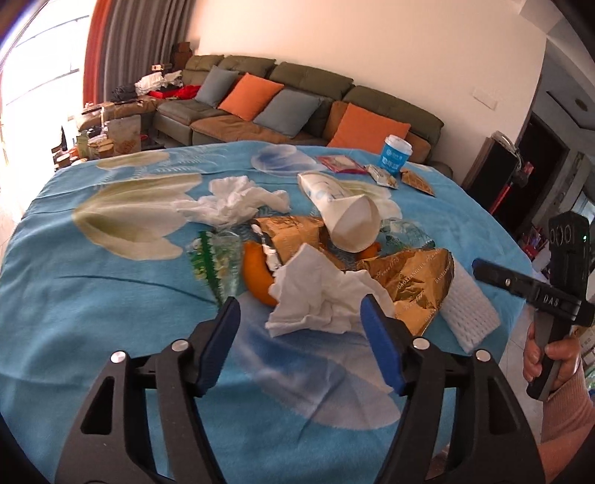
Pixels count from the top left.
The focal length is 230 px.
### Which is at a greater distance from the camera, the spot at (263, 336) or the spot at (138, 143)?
The spot at (138, 143)

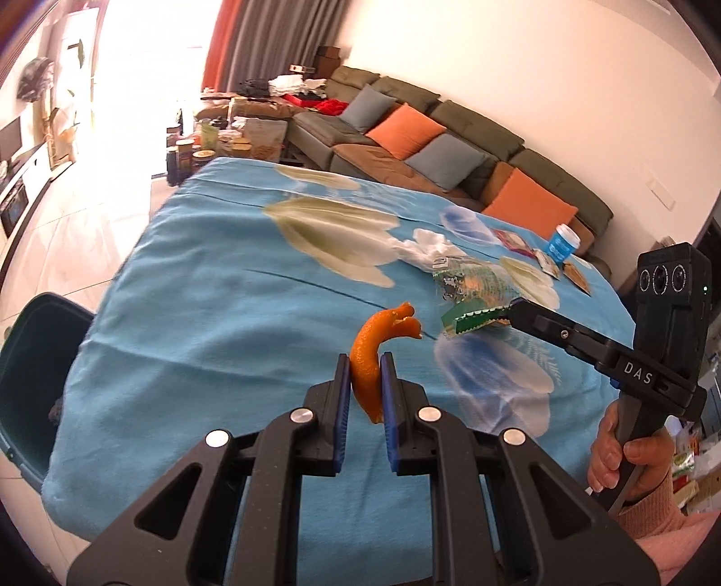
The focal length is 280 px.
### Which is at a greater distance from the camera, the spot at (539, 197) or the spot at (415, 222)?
The spot at (539, 197)

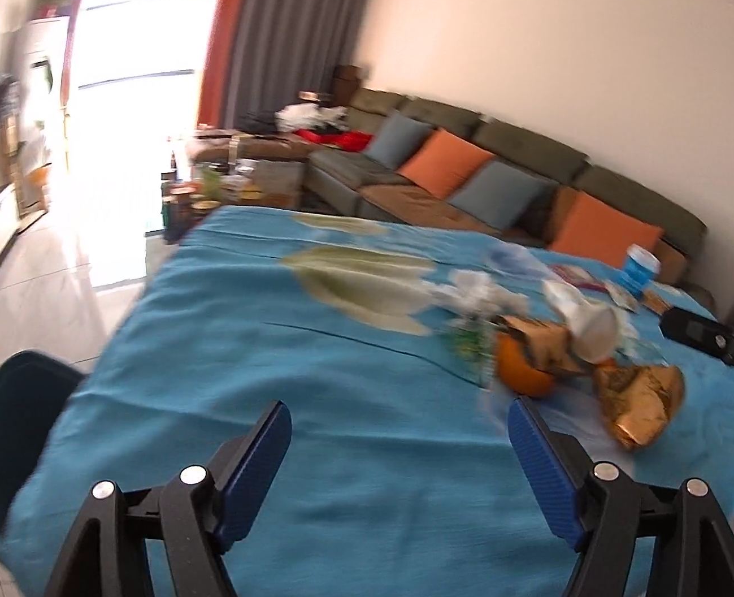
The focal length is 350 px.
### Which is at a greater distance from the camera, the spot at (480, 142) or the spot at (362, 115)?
The spot at (362, 115)

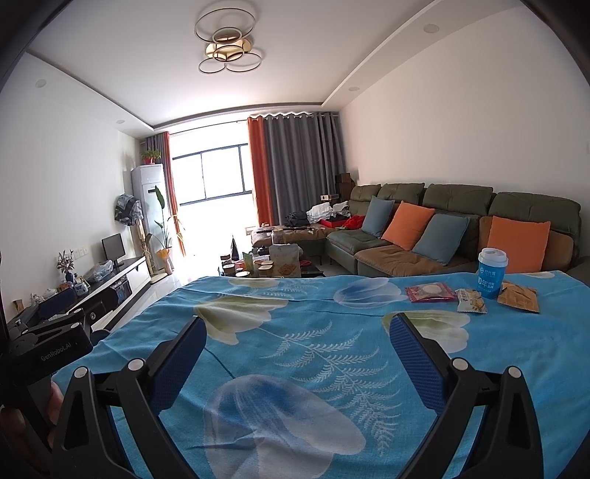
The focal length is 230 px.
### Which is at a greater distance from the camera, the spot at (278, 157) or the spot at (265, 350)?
The spot at (278, 157)

